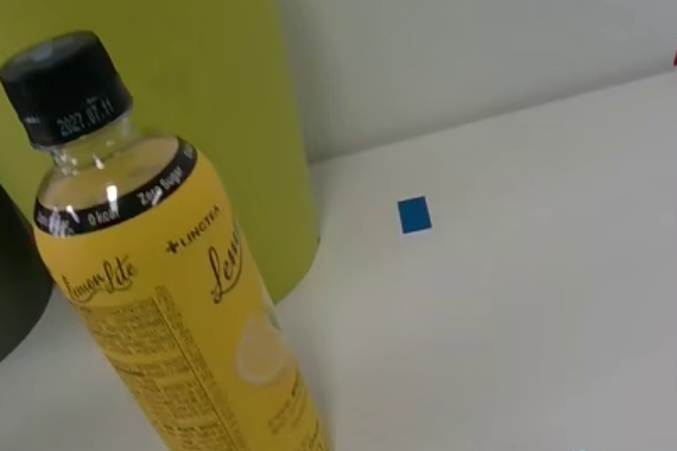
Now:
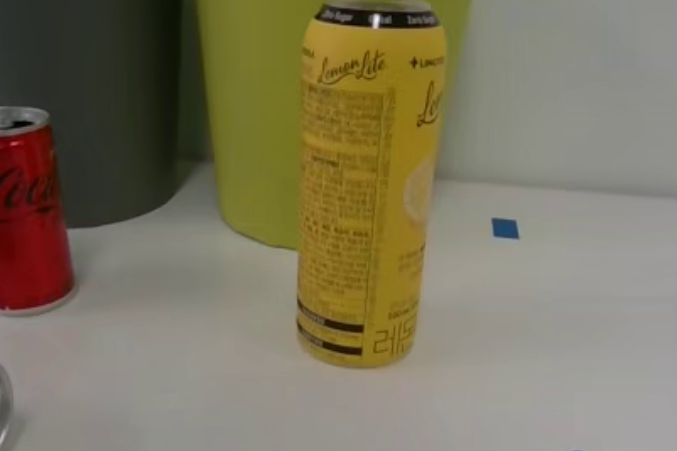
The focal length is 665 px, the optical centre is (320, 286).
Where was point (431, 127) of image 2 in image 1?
[236, 289]
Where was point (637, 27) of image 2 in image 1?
out of view
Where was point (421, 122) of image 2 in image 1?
[218, 296]
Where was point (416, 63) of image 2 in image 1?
[175, 246]
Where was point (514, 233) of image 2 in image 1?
[424, 220]
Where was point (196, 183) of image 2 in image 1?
hidden
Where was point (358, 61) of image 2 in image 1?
[101, 275]
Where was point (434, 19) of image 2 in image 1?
[181, 167]
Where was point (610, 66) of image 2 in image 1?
out of view
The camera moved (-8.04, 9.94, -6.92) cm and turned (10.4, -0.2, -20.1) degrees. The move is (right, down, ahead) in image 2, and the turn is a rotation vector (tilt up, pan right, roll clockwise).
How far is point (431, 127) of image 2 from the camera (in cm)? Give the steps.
Match in image 1: (236, 289)
Lens distortion: small
With the camera's turn undone = (236, 289) rotated by (-10.4, 0.2, 20.1) degrees = (220, 379)
Shift in y = 379 - 127 = 252 px
Pixels from centre = 379 - 286 = 93 px
Depth = (focal length * move down - pixels from centre * move ahead) / shift = (665 * 9.94 - 93 * (-6.92)) / 252 = (6610.1 - (-643.56)) / 252 = 7253.66 / 252 = 28.8 cm
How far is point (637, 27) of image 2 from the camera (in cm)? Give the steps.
Match in image 1: out of view, so can't triangulate
Depth: about 52.3 cm
